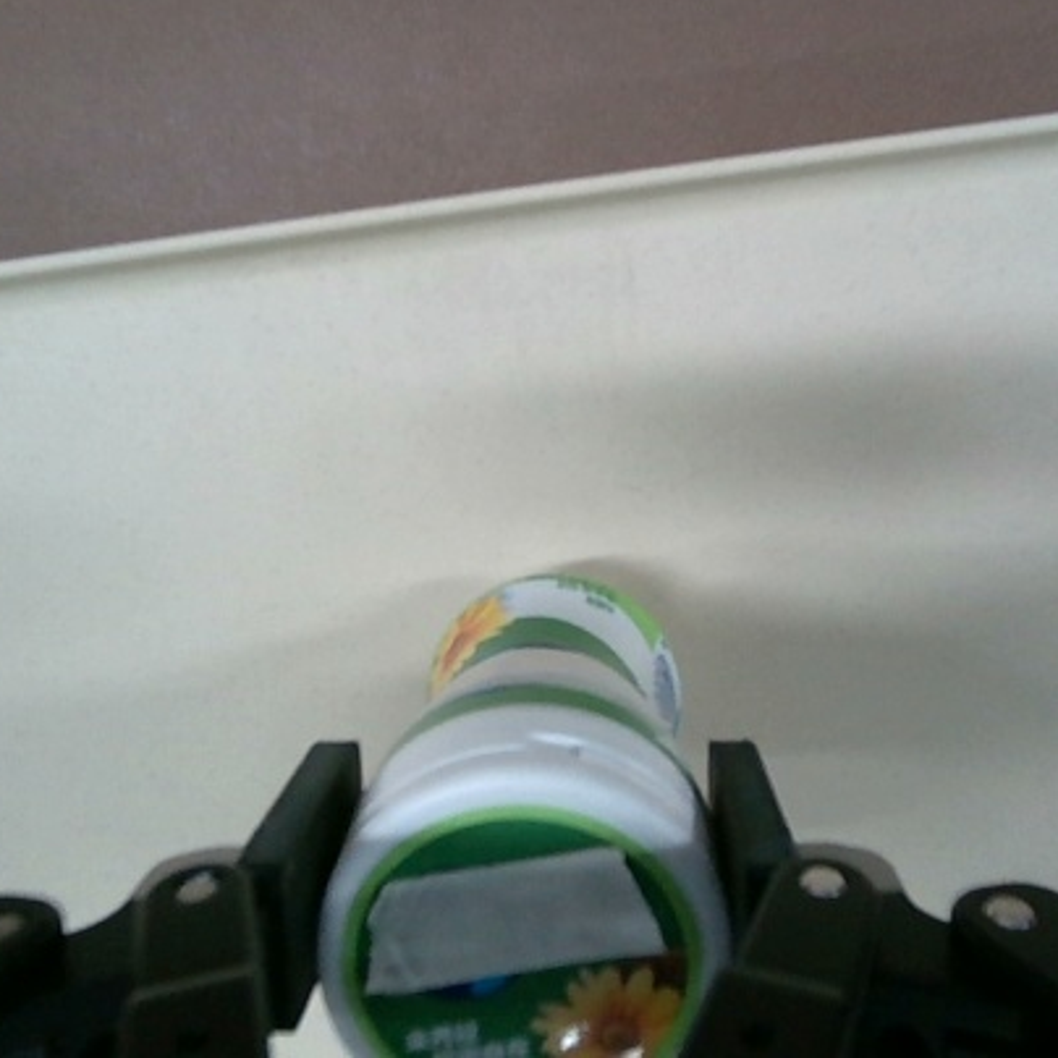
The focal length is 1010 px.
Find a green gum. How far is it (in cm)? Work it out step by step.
Pixel: (530, 849)
Opposite edges: (357, 817), (705, 817)
Span in the image = 705 − 357 = 348 px
Actual span ≈ 4.4 cm
Depth = focal length × actual span ÷ span in the image = 1010 × 4.4 ÷ 348 = 12.8 cm
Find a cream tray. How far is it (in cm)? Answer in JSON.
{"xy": [983, 456], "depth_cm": 22.5}
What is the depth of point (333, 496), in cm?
23.1
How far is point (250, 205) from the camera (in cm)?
22.3
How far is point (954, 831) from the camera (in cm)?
23.9
